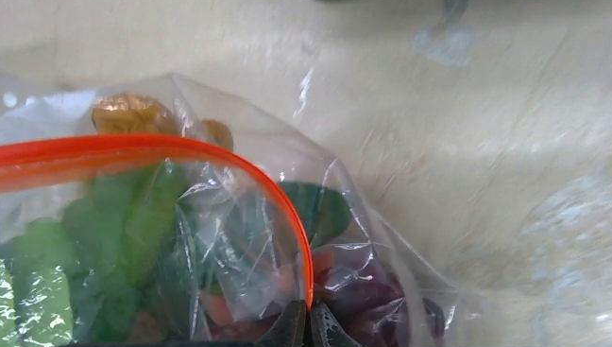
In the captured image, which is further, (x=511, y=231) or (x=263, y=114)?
(x=263, y=114)

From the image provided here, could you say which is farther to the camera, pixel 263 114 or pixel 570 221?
pixel 263 114

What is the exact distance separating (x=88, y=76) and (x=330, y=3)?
0.692 ft

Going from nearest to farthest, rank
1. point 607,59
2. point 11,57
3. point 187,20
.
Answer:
point 607,59 → point 187,20 → point 11,57

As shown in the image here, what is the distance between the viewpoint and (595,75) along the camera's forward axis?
18.7cm

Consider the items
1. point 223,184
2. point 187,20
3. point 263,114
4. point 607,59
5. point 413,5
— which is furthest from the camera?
point 187,20

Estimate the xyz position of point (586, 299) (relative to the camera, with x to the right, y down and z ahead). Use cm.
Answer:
(13.3, 6.0, 18.7)

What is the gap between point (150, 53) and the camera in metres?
0.306

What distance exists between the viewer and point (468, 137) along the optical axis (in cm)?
21.1

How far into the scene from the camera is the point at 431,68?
219 mm

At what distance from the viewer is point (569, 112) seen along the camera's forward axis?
0.629ft

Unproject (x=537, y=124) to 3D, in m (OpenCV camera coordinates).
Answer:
(0.113, -0.024, 0.197)

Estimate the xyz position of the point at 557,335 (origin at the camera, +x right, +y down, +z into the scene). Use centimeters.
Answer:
(12.3, 7.9, 19.2)

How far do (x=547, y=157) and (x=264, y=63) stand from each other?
17.0 centimetres

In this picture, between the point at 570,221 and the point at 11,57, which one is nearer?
the point at 570,221

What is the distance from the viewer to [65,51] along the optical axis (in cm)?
34.7

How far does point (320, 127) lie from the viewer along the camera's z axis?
24.7 cm

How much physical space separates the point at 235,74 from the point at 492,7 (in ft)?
0.512

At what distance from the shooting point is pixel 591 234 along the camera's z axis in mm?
187

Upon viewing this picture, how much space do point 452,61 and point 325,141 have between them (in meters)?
0.082

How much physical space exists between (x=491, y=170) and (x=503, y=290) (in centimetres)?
6.1

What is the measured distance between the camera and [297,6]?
25.4cm

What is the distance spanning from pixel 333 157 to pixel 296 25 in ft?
0.278
